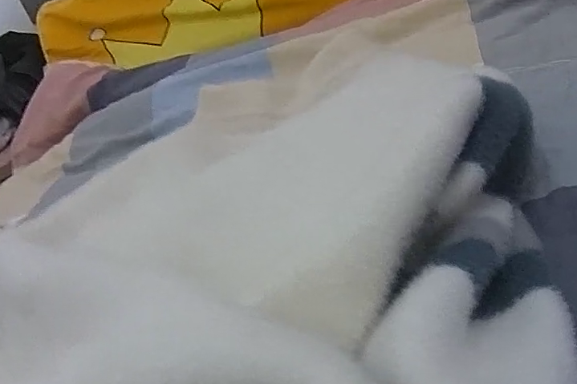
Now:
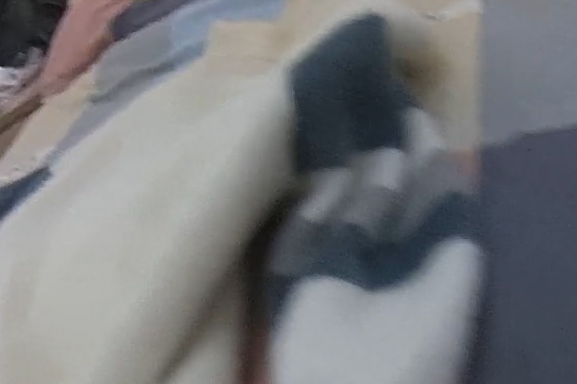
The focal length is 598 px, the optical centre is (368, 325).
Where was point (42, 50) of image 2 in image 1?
[13, 120]
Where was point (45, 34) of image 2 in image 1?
[16, 104]
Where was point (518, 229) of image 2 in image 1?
[573, 279]
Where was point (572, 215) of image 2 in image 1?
out of view
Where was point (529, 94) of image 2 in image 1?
[556, 153]
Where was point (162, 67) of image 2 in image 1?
[143, 137]
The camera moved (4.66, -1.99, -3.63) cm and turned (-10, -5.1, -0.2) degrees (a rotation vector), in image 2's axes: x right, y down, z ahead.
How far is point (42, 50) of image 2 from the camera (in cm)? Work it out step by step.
In image 1: (13, 120)
Lens distortion: too large to triangulate
Depth ≈ 108.4 cm
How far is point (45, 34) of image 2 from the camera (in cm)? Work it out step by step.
In image 1: (16, 104)
Lens distortion: too large to triangulate
Depth ≈ 104.8 cm
